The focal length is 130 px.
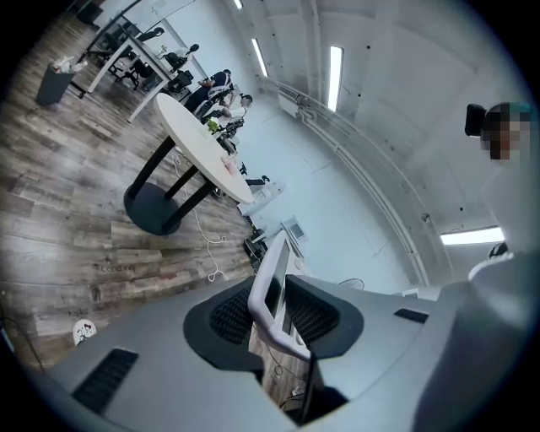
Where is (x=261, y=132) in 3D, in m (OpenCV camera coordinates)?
(-0.310, -2.886, 3.932)

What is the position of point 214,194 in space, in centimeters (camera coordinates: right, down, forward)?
(-108.4, -41.6, 236.7)

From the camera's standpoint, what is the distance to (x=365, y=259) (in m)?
2.580

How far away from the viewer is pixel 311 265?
9.399ft

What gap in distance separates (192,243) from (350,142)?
3965mm

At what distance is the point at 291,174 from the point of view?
3383 millimetres

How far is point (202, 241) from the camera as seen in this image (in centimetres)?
130.8

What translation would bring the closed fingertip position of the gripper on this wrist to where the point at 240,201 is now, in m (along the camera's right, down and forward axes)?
(-0.177, -0.137, 0.613)

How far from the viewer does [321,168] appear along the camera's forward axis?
3223 mm

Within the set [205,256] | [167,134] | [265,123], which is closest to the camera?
[205,256]

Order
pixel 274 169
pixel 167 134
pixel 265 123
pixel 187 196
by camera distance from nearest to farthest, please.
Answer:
pixel 187 196, pixel 167 134, pixel 274 169, pixel 265 123

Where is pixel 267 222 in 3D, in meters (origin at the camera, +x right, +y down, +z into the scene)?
(-0.059, 0.172, 3.282)

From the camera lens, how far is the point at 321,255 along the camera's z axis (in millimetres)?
2854

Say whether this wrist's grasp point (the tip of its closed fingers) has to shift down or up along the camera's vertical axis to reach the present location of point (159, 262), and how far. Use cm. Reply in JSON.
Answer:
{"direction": "down", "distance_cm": 29.0}

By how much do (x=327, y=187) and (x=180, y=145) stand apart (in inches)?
129.46

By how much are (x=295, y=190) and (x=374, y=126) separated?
2.521 m

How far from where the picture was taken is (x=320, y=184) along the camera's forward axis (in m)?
3.152

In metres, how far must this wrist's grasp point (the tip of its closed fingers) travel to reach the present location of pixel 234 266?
1.671

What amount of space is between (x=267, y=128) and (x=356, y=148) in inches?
114.67

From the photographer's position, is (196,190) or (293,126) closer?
(196,190)

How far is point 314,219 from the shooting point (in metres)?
3.037

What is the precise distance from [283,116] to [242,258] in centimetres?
476.7

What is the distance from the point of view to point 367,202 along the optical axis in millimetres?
2779

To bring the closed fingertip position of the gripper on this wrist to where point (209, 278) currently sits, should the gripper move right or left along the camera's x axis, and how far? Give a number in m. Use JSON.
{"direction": "left", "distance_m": 0.587}

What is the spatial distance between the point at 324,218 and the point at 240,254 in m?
2.136

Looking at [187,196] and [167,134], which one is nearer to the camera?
[187,196]

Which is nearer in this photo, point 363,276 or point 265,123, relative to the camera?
point 363,276
